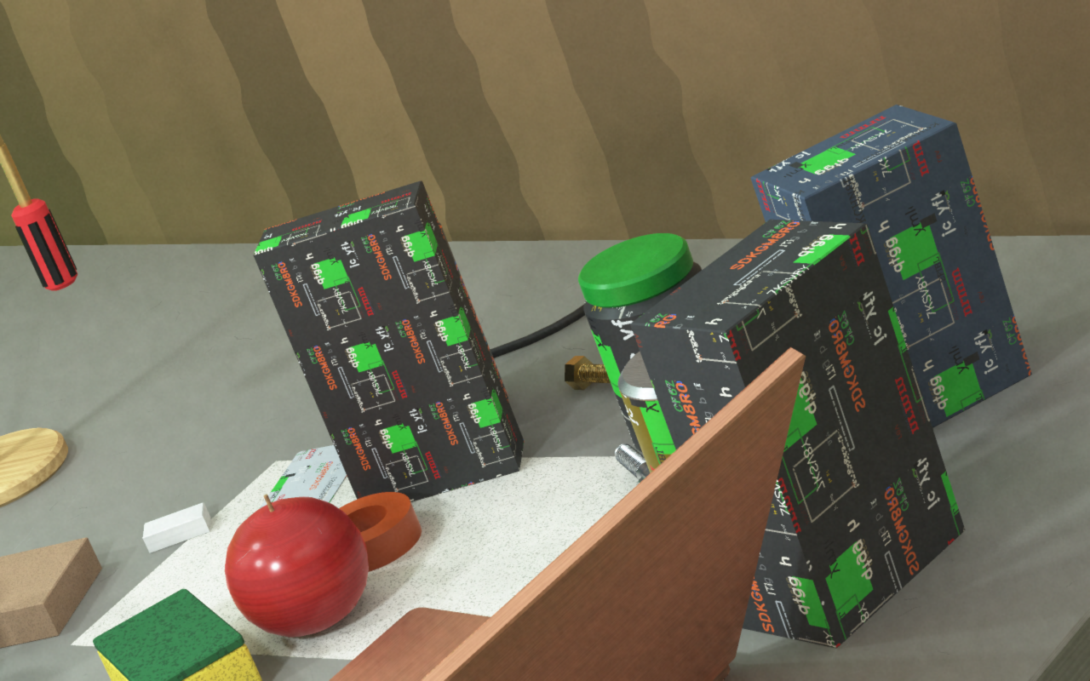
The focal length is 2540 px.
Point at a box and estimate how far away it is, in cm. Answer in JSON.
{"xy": [915, 246], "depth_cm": 136.2}
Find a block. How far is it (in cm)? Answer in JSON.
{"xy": [176, 528], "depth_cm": 159.9}
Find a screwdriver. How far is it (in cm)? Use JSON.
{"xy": [38, 231], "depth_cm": 169.7}
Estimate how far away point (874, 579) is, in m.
1.239
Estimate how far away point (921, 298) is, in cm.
137.1
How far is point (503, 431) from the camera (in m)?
1.515
